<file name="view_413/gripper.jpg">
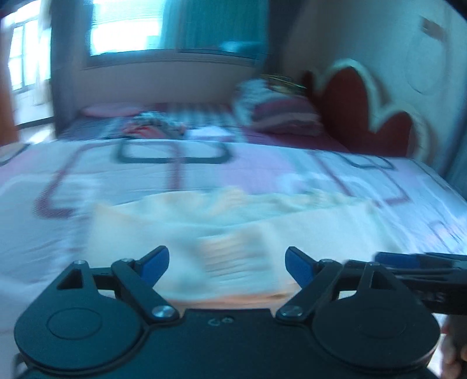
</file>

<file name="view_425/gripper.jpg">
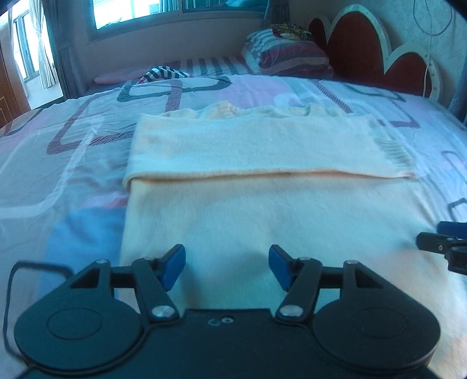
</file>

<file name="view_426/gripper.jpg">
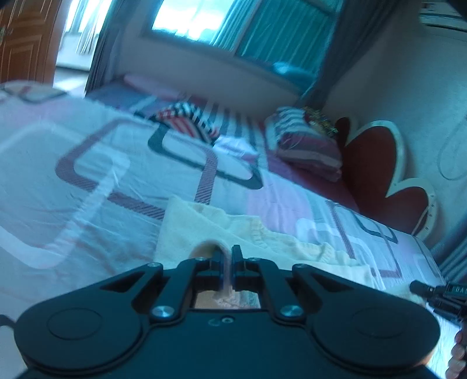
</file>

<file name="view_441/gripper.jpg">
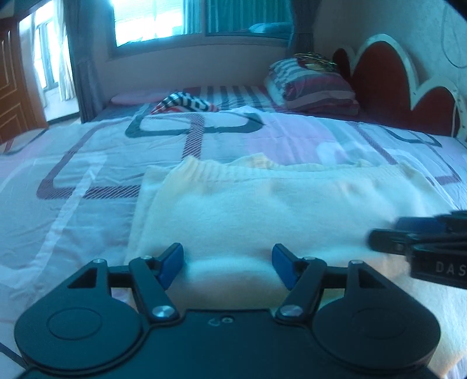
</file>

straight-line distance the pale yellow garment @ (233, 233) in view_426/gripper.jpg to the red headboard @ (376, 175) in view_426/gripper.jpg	133.5 centimetres
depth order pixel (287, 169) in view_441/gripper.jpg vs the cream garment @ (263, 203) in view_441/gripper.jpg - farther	pixel (287, 169) in view_441/gripper.jpg
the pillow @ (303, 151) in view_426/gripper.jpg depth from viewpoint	130.6 centimetres
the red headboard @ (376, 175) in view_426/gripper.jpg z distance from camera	119.3 centimetres
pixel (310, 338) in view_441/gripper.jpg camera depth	4.8 centimetres
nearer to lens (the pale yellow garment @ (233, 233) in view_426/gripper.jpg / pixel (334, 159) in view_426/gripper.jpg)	the pale yellow garment @ (233, 233) in view_426/gripper.jpg
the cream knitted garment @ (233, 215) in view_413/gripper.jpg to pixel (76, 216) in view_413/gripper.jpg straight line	22.3 centimetres
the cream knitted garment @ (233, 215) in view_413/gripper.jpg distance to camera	29.2 centimetres
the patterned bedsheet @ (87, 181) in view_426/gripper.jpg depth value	26.4 centimetres
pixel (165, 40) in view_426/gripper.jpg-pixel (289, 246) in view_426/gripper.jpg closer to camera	pixel (289, 246) in view_426/gripper.jpg
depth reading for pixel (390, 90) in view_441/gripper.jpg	91.6 centimetres
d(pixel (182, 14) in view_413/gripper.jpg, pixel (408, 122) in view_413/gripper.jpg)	184.9 centimetres
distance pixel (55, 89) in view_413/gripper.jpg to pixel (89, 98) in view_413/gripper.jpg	35.3 centimetres
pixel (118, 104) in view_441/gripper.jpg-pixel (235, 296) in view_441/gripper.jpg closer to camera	pixel (235, 296) in view_441/gripper.jpg
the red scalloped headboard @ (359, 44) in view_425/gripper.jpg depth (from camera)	93.8 centimetres
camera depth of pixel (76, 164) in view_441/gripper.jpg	28.1 centimetres
